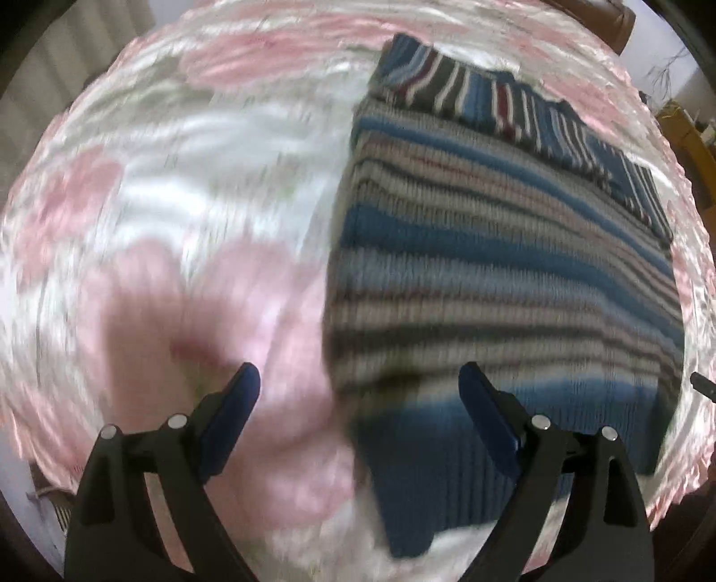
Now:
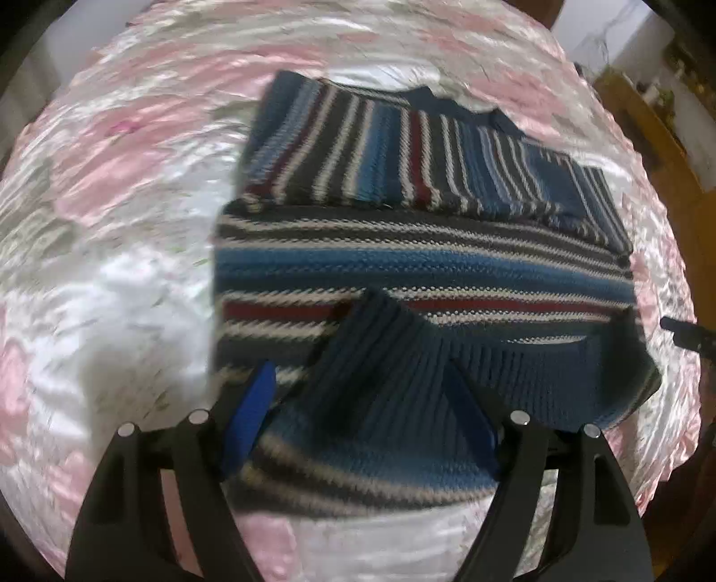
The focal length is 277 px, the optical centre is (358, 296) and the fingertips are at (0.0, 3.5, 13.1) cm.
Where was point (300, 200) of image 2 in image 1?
[423, 106]
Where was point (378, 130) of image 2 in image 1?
[476, 85]
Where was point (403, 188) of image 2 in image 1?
[496, 120]
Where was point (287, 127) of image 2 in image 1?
[410, 66]
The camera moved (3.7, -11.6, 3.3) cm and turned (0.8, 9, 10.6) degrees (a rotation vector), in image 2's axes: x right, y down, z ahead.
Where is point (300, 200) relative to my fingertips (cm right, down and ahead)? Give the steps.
In image 1: (423, 106)
Lens distortion: too large to triangulate
Estimated depth ≈ 19.2 cm
Right of the camera ≈ -4.3 cm
Down from the camera ≈ -7.1 cm
Offset = (right, down, depth) - fingertips = (-4.3, -7.1, 19.2) - (0.0, 3.5, 13.1) = (-4.3, -10.6, 6.1) cm
If I closed now, would that point be between the fingertips? no
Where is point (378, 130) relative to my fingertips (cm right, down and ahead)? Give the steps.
In image 1: (476, 85)
Lens distortion: too large to triangulate
Estimated depth ≈ 24.1 cm
Right of the camera ≈ 2.0 cm
Down from the camera ≈ -16.7 cm
Offset = (right, down, depth) - fingertips = (2.0, -16.7, 24.1) - (0.0, 3.5, 13.1) = (2.0, -20.2, 11.0) cm
If I closed now, would that point be between the fingertips? no
